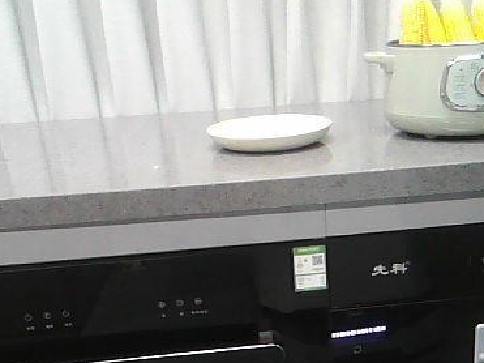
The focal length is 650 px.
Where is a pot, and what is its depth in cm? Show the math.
Pixel: (453, 89)
Opposite edges: (464, 43), (471, 134)
Apparent size = √((471 − 464)² + (134 − 43)²) = 91 px
Physical size ≈ 12.4 cm
Distance = focal length × physical size ÷ apparent size = 650 × 12.4 ÷ 91 = 88.6 cm
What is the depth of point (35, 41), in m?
1.341
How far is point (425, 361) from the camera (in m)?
0.954
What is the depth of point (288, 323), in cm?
91.0
